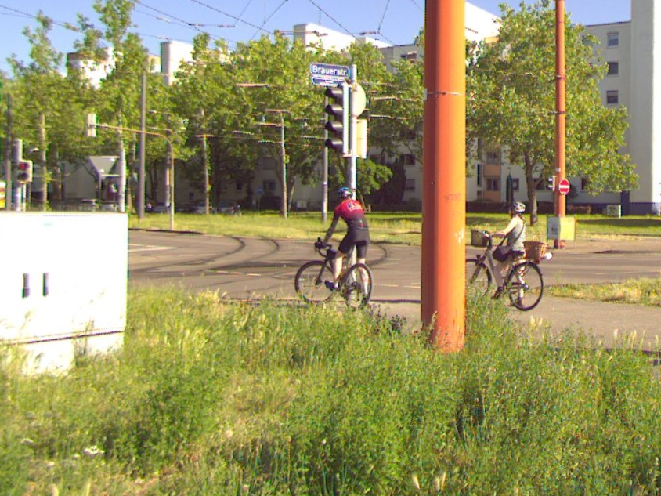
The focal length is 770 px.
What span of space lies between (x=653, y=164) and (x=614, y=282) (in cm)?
5863

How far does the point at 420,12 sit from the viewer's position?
7.42 m

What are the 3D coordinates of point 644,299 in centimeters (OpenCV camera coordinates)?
(497, 82, 1166)

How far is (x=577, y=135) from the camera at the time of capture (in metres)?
57.2

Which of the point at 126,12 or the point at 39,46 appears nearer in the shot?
the point at 126,12

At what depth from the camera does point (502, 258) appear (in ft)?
39.2

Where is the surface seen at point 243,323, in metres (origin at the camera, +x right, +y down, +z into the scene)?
(-0.87, 0.75, 8.53)

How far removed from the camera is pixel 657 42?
6526cm

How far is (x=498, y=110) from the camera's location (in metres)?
49.7

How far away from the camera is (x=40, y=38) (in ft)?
182

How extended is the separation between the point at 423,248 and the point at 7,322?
3.64m

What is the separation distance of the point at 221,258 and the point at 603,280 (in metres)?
12.8

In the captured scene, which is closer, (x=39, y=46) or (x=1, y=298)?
(x=1, y=298)

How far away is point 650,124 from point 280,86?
33.9 meters

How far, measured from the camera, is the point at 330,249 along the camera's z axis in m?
12.5

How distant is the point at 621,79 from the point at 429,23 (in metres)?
70.5

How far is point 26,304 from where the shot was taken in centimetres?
736

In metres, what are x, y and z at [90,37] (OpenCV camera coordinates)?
(-13.23, -11.55, 46.59)

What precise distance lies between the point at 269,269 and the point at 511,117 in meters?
34.4

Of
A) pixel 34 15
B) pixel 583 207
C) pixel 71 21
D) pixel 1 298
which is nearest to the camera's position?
pixel 1 298

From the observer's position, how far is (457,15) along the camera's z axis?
7.51 meters

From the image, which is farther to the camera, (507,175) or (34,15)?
(507,175)

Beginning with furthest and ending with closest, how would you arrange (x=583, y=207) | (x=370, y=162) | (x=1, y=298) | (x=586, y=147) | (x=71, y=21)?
(x=370, y=162) > (x=583, y=207) > (x=586, y=147) > (x=71, y=21) > (x=1, y=298)
